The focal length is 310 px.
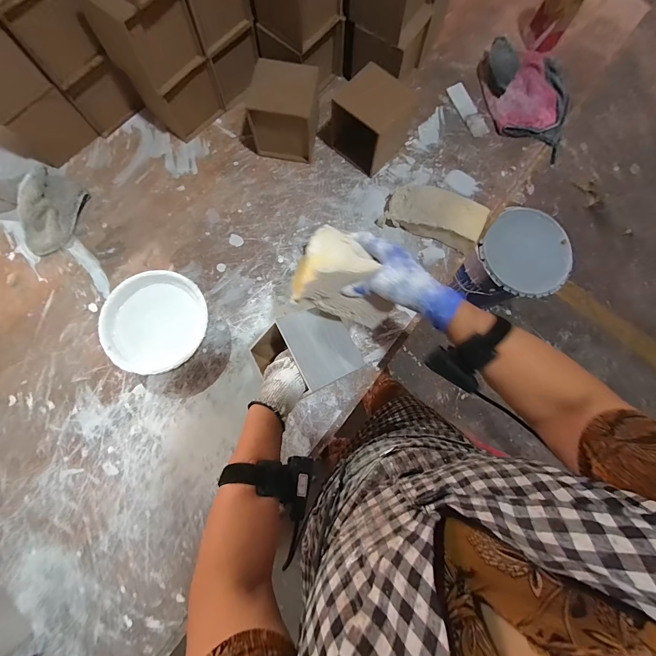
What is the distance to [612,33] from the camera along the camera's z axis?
0.746 m

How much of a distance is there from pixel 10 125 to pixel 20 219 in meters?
0.154

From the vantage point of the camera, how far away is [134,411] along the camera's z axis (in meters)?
0.532

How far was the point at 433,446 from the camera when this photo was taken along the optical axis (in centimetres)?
39.4

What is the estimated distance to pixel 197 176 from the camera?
2.067 feet

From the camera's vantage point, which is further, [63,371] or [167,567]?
[63,371]

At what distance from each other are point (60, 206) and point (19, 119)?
14.1 centimetres

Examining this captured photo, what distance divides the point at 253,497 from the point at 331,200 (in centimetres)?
53.8

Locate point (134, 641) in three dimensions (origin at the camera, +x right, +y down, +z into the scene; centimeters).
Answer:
(-29.9, 48.2, 46.3)

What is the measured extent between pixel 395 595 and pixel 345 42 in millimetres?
847

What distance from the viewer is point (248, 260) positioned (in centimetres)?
59.3

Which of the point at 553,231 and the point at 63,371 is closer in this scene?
the point at 63,371

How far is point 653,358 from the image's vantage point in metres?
1.194

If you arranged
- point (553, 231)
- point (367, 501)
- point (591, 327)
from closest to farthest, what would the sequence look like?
point (367, 501) < point (553, 231) < point (591, 327)

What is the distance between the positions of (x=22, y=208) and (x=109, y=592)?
68.1cm

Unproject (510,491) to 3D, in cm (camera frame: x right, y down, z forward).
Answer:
(12.8, 11.5, 21.3)

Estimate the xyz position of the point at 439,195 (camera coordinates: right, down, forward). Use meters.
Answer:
(0.208, -0.247, 0.575)

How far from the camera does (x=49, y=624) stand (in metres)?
0.467

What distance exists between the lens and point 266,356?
0.504 m

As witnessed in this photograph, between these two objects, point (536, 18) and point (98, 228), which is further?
point (536, 18)

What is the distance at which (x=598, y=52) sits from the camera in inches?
28.40

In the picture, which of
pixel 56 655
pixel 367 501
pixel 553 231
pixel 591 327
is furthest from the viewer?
pixel 591 327

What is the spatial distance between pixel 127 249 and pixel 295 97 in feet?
1.386
